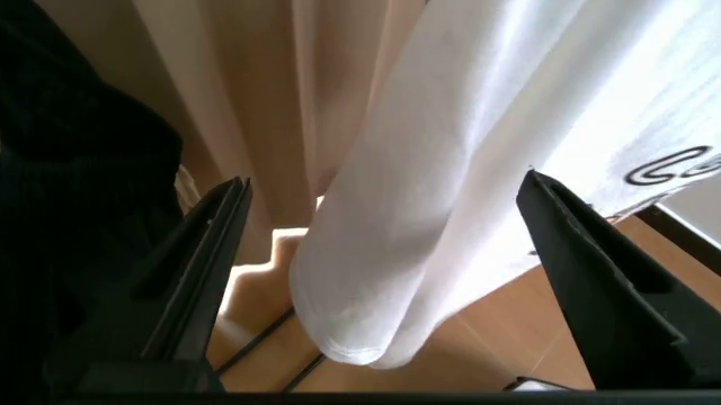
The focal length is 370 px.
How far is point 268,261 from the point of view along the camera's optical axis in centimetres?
123.1

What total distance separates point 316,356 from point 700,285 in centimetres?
132.5

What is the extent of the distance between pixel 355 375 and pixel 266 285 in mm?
398

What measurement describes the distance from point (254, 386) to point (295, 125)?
2.448 ft

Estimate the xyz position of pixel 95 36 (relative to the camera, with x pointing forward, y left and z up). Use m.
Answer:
(0.395, 0.290, 0.186)

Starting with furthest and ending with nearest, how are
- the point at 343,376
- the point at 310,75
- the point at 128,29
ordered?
the point at 343,376, the point at 310,75, the point at 128,29

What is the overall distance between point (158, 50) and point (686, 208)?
5.311ft

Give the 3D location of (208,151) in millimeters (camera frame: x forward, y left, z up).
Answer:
(619, 255, 91)

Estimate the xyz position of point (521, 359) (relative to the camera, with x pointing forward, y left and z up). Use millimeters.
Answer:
(1113, -507, -483)

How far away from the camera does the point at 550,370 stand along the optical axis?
1.10m

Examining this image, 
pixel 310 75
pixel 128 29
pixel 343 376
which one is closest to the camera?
pixel 128 29

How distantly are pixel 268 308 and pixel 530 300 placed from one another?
2.845ft

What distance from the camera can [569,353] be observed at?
44.28 inches

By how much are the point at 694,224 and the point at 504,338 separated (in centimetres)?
80.3

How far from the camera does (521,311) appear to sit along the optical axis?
119.6 centimetres

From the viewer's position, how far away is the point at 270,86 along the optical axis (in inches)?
25.29

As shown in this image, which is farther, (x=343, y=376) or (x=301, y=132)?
(x=343, y=376)

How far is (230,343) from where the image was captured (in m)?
1.09

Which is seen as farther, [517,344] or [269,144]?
[517,344]

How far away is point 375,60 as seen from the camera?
0.78 metres

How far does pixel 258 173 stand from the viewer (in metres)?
0.85

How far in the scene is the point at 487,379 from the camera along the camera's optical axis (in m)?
1.08

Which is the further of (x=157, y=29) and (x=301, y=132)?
(x=301, y=132)
